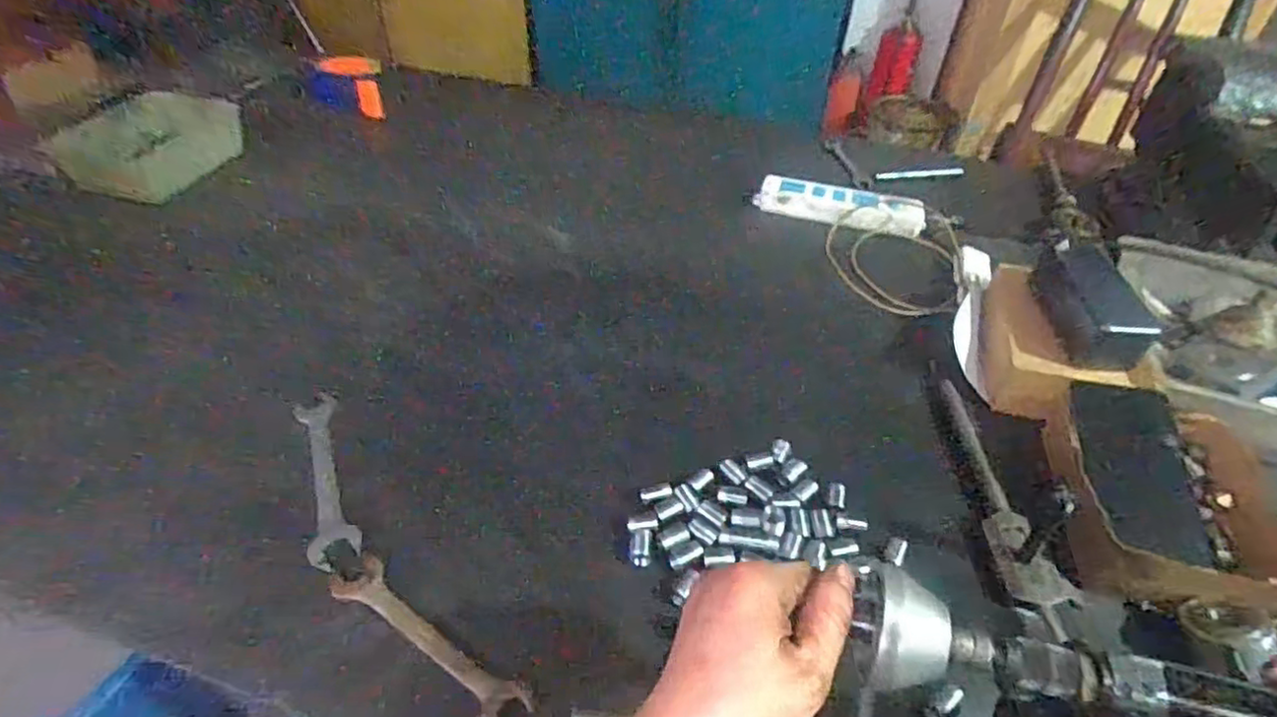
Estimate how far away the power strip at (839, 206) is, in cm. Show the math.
Opposite edges: (756, 192), (926, 220)
Physical span across the line of sight: about 22.2 cm
Span in pixels = sqrt((926 - 756)^2 + (220 - 192)^2) = 172 px
Focal length: about 650 px
Depth = focal length * physical span / span in pixels = 650 * 22.2 / 172 = 83.9 cm
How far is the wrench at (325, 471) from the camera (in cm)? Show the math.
Opposite edges: (319, 393), (336, 572)
Physical span across the line of sight: about 15.0 cm
Span in pixels = sqrt((336 - 319)^2 + (572 - 393)^2) = 180 px
Depth = focal length * physical span / span in pixels = 650 * 15.0 / 180 = 54.2 cm
